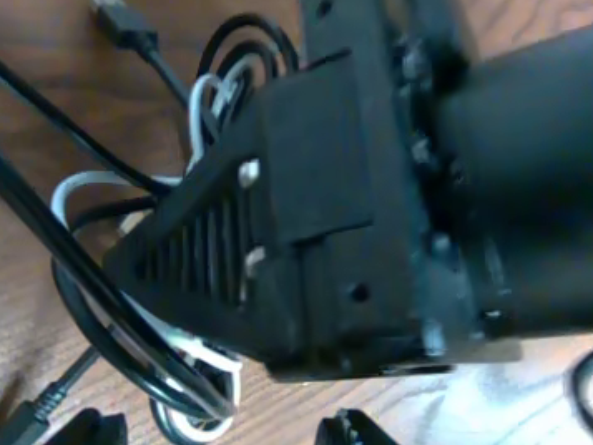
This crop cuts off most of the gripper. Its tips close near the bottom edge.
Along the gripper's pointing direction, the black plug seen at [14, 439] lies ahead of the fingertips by 2.1 inches.
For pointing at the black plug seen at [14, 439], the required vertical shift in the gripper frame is down.
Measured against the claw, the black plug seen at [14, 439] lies left.
